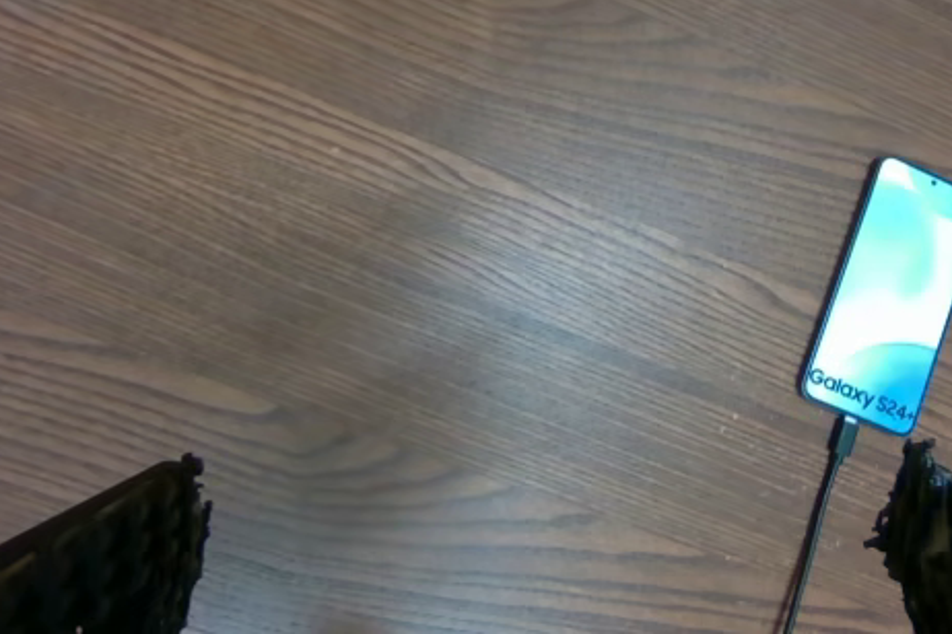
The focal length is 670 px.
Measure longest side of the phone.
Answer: About 15.5 centimeters.
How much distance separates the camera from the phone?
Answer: About 39.9 centimeters.
